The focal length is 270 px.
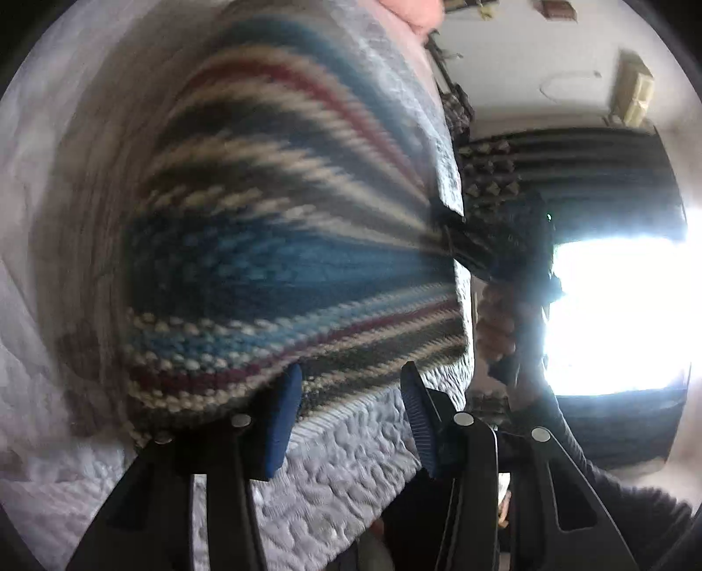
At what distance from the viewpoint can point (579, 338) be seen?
174.7 centimetres

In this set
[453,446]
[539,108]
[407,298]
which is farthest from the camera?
[539,108]

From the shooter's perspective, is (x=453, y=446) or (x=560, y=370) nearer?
(x=453, y=446)

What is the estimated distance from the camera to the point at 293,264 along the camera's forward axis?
0.101 m

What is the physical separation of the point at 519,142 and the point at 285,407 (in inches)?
108.00

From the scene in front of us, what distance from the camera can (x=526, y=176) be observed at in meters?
1.806

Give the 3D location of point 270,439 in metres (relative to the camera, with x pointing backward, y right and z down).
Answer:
(-0.068, -0.023, 0.041)

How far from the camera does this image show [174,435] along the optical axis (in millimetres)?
63

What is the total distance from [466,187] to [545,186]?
762 mm

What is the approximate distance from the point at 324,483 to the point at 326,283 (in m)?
0.124

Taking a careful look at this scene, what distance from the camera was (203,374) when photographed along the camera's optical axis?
0.073 meters

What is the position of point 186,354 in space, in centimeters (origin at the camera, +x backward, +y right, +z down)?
(-6.9, -4.9, 1.7)

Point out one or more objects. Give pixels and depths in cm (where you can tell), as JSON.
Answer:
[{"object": "bright window", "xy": [614, 316]}, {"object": "white quilted bed", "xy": [342, 483], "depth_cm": 15.4}, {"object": "striped knit sweater", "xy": [272, 245]}]

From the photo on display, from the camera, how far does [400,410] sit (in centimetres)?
23.1

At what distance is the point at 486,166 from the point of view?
2.003m

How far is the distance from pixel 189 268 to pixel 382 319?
10.6 cm

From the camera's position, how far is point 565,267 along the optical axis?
5.952ft

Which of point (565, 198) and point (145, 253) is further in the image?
point (565, 198)
